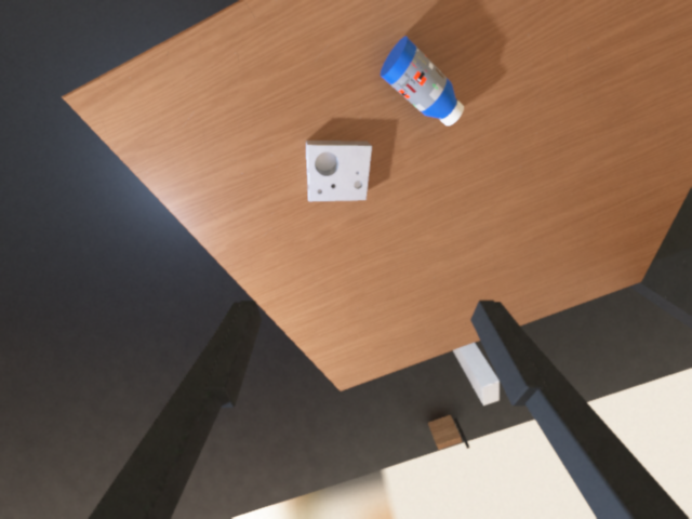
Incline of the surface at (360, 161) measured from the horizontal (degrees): 0
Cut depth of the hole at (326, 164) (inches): 0.9
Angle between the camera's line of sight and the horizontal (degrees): 51
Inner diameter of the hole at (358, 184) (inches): 0.5
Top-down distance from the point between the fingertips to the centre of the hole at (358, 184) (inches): 3.7
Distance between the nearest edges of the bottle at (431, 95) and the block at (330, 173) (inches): 2.8
